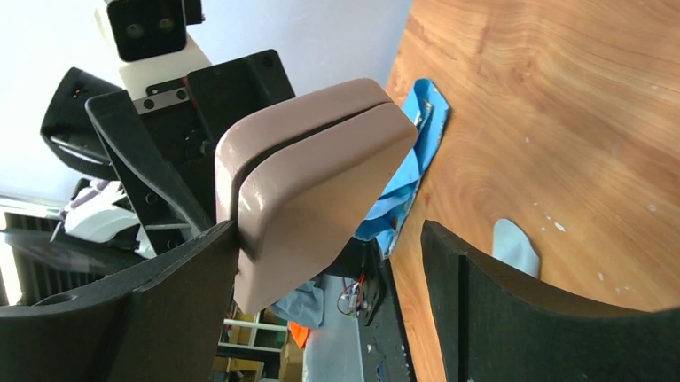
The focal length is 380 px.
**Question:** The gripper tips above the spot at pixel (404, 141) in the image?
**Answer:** no

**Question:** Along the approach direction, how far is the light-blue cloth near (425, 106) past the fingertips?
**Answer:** 28.3 centimeters

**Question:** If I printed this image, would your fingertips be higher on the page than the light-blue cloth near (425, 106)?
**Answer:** no

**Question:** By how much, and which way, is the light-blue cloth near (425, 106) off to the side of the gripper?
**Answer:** right: 10.1 centimeters

